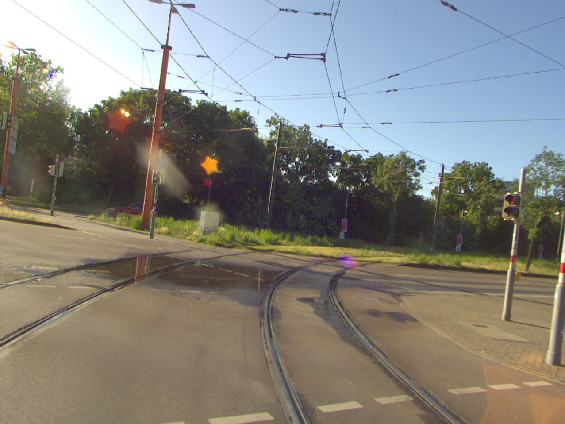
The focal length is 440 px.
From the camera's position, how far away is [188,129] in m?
44.5

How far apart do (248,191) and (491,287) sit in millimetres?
32107

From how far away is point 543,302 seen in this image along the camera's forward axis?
51.1 feet

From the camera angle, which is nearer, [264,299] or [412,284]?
[264,299]

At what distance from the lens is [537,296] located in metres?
17.7

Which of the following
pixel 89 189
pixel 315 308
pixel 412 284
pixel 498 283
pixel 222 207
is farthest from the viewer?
pixel 222 207

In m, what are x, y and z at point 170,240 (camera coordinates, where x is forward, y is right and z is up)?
(21.19, -5.51, -1.33)

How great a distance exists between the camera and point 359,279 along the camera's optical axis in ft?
50.0

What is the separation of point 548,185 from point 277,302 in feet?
86.1

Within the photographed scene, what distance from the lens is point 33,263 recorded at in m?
9.29

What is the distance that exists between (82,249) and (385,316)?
9082 mm

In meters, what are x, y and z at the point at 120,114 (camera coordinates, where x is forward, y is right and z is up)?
(45.65, -17.19, 9.95)

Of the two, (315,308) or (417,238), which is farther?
(417,238)

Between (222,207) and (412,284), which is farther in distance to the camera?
(222,207)

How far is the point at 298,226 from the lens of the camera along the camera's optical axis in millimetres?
54309

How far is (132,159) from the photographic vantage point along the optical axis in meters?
42.4

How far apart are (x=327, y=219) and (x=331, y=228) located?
2173 millimetres

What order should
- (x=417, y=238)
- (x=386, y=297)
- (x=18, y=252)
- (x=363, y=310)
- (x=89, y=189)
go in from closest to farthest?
1. (x=363, y=310)
2. (x=18, y=252)
3. (x=386, y=297)
4. (x=89, y=189)
5. (x=417, y=238)

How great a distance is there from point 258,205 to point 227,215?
13.0 feet

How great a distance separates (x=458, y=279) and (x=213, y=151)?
98.0 ft

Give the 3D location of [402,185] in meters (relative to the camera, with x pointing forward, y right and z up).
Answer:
(38.26, 10.27, 2.17)

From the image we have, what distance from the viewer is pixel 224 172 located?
45.3m

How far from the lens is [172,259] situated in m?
13.9
